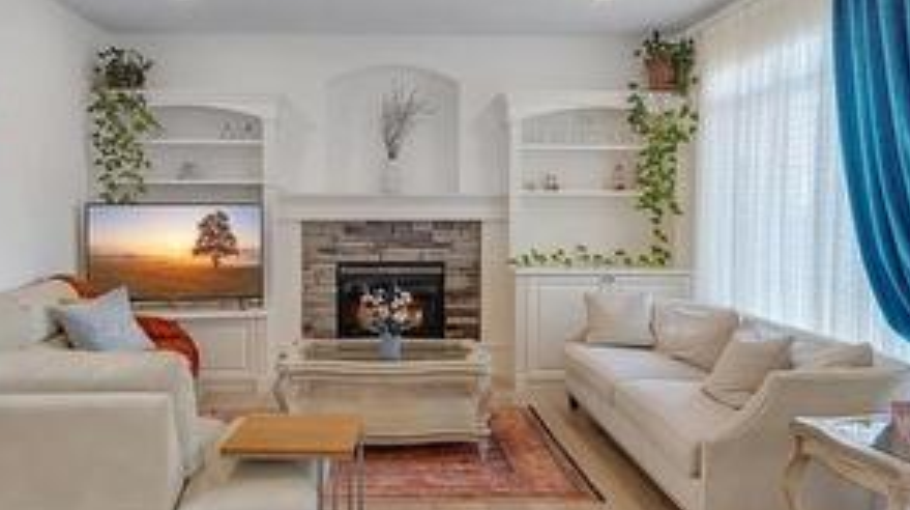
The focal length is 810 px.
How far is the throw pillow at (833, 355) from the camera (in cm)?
336.5
